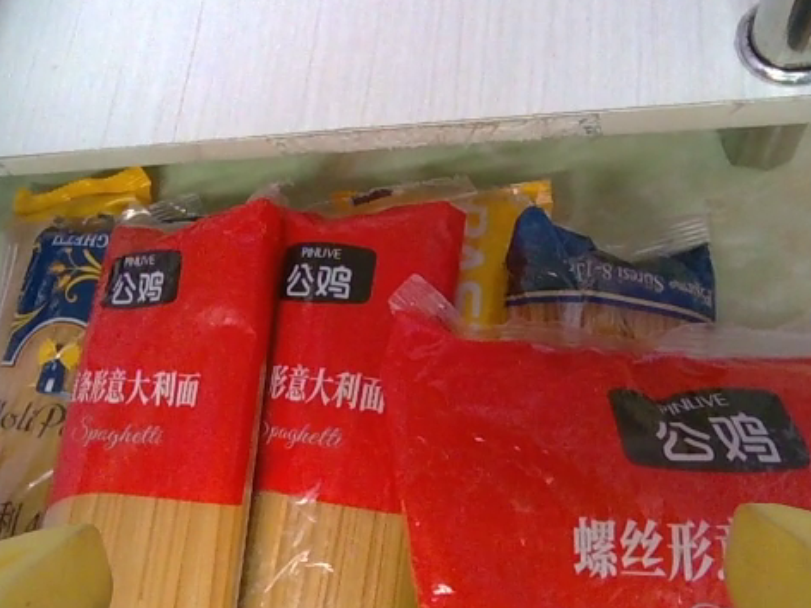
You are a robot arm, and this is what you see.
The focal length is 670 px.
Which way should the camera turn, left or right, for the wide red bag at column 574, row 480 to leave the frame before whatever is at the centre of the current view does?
Left.

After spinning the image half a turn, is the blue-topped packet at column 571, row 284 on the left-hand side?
Yes.

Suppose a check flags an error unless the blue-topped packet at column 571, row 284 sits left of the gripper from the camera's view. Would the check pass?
No.

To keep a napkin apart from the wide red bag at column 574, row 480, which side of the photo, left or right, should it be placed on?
Left.

